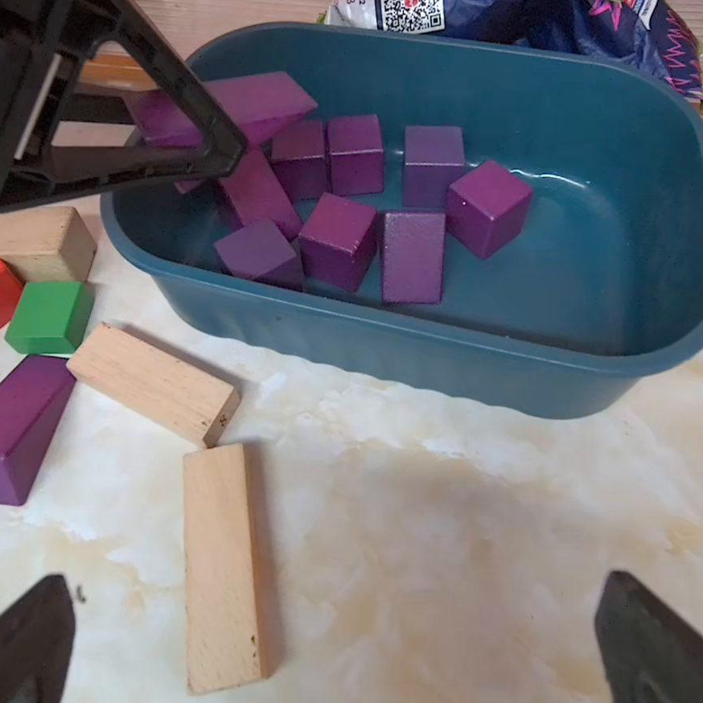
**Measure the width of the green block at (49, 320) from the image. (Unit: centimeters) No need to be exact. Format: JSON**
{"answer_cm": 3}

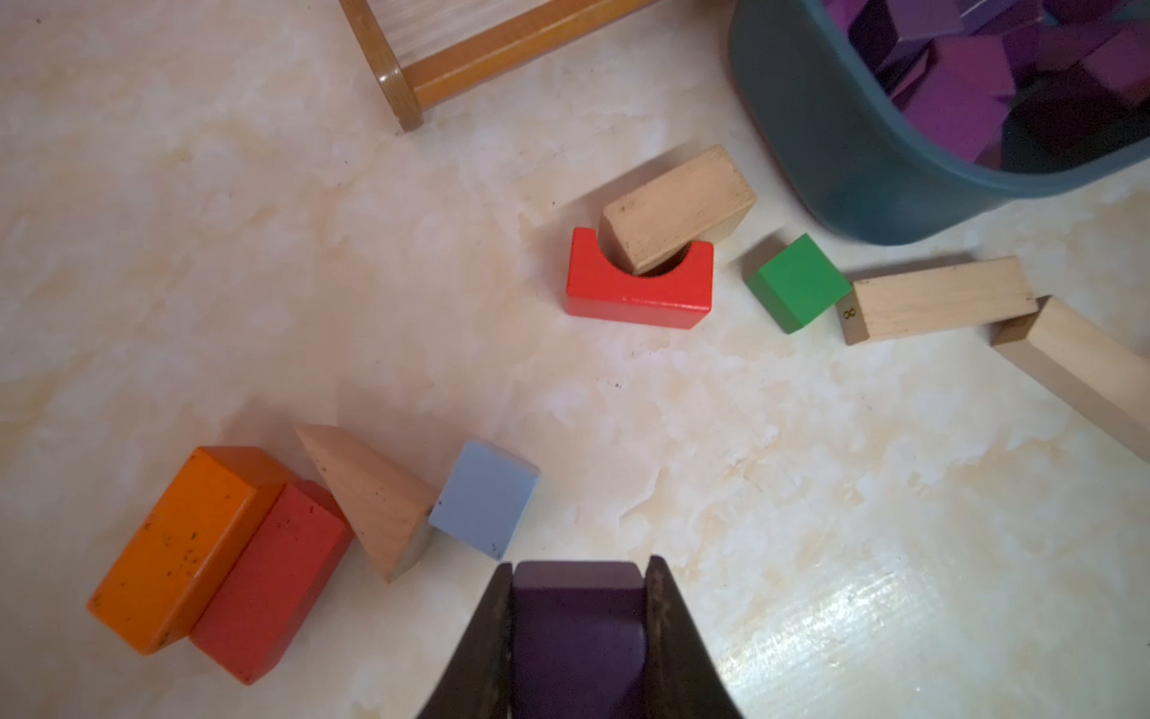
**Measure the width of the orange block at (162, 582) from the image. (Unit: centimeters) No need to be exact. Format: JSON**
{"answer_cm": 3}

